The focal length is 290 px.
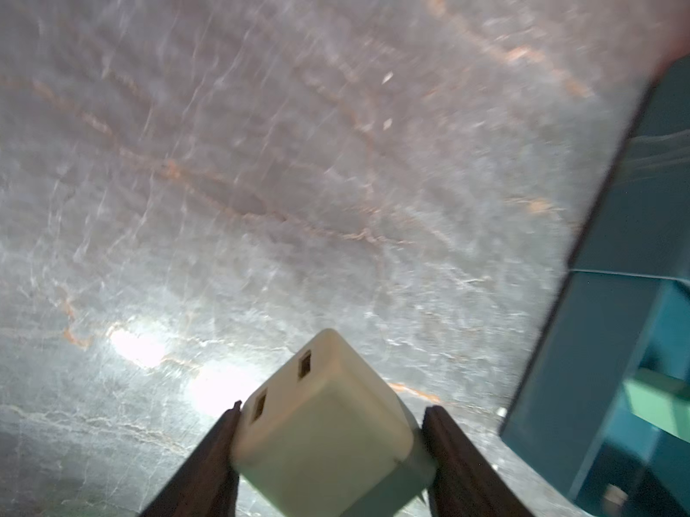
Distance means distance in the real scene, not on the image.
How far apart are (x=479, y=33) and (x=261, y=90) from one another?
170 millimetres

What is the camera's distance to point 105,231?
157mm

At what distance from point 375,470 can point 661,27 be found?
43.0cm

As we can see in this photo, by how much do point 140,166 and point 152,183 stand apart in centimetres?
1.1

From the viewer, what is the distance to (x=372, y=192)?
202 millimetres

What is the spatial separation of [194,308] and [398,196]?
0.493 ft

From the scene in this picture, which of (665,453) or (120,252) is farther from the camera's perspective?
(665,453)

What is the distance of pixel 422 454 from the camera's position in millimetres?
79

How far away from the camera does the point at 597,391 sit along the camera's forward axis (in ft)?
0.657

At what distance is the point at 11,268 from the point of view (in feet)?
0.475

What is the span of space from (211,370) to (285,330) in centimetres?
4.9

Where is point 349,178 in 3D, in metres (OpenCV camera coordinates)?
(0.003, -0.051, 0.197)

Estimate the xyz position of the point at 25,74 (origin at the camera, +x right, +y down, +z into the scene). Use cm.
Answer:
(-16.5, -8.9, 14.3)

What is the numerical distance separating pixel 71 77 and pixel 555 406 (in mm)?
361

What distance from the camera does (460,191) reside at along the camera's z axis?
22.3cm

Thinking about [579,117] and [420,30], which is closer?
[420,30]

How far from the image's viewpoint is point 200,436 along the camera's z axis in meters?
0.177

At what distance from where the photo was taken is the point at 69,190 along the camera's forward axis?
0.151 metres

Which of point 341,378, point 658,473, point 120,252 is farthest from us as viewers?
point 658,473

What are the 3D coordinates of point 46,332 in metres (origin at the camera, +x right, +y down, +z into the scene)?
(-0.161, 0.038, 0.151)

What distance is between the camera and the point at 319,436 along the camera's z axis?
73mm

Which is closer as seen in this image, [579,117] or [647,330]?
[647,330]

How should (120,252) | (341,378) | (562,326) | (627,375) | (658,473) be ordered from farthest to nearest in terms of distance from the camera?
(658,473) > (562,326) > (627,375) > (120,252) > (341,378)
